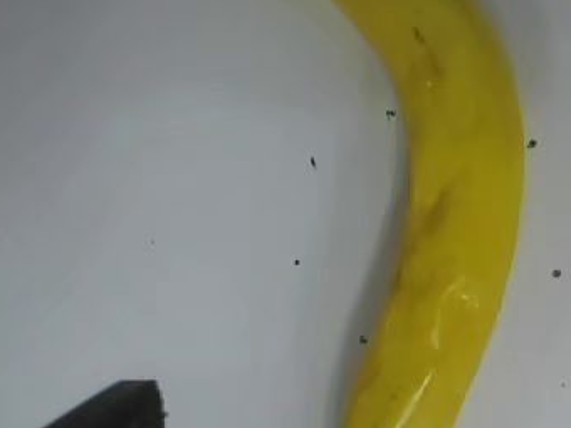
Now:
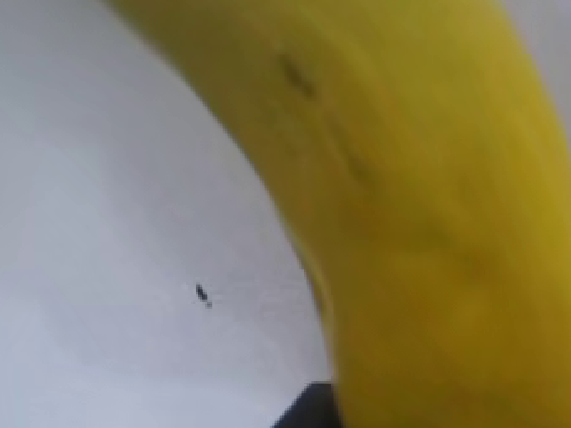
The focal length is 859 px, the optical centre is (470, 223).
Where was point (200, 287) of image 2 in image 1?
[314, 160]
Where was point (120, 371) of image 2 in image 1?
[269, 194]
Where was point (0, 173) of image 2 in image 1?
[232, 92]
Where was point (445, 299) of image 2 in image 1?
[432, 135]
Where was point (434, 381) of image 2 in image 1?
[424, 168]
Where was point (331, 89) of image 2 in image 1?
[395, 48]
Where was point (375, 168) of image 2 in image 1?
[409, 80]
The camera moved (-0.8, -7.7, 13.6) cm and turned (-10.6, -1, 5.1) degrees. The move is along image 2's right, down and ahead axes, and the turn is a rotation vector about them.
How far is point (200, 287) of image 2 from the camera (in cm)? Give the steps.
In image 1: (314, 160)
Lens distortion: small
Without the rotation = (314, 160) rotated by (10.6, 1, -5.1) degrees = (313, 11)
Shift in y = 11 - 287 = -276 px
Pixels from centre = 11 - 223 = -212 px
Depth = (focal length * move down - pixels from centre * move ahead) / shift = (859 * (-7.7) - (-212) * 13.6) / (-276) = (-6614.3 - (-2883.2)) / (-276) = -3731.1 / (-276) = 13.5 cm
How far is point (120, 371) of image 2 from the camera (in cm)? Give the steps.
In image 1: (269, 194)
Lens distortion: small
Without the rotation = (269, 194) rotated by (10.6, 1, -5.1) degrees = (272, 51)
Shift in y = 51 - 371 = -320 px
Pixels from centre = 51 - 223 = -172 px
Depth = (focal length * move down - pixels from centre * move ahead) / shift = (859 * (-7.7) - (-172) * 13.6) / (-320) = (-6614.3 - (-2339.2)) / (-320) = -4275.1 / (-320) = 13.4 cm
